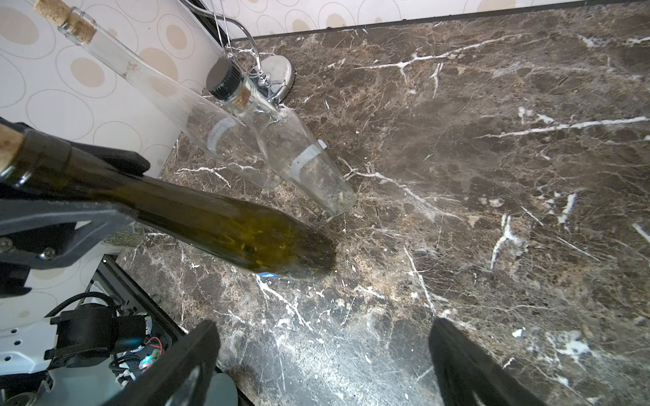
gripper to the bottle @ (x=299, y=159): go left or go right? left
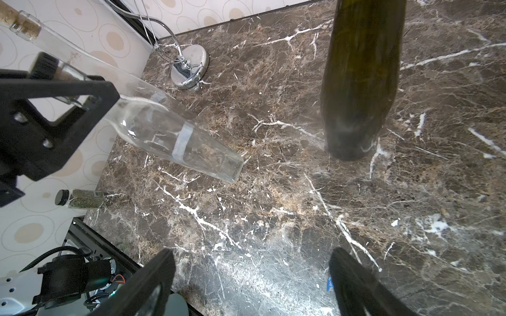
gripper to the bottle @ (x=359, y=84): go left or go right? right
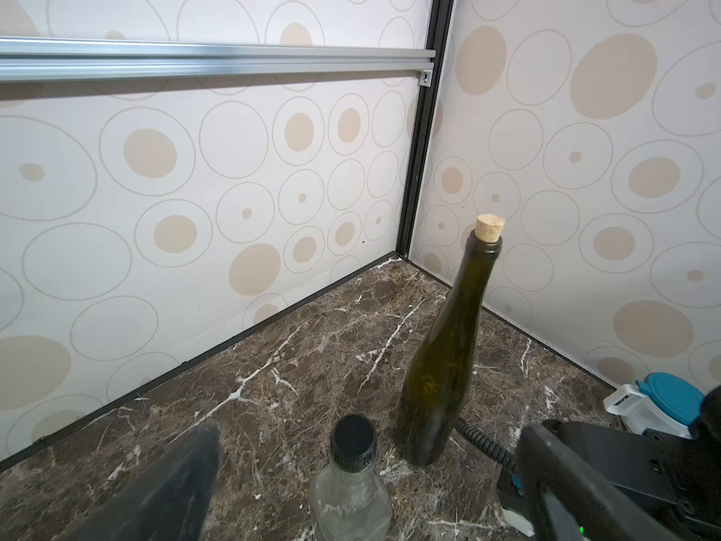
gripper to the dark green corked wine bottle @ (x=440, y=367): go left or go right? right
